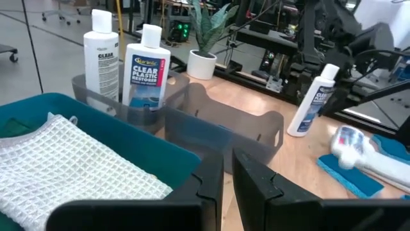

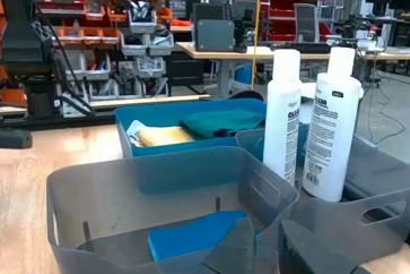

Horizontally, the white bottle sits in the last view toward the right.
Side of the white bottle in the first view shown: right.
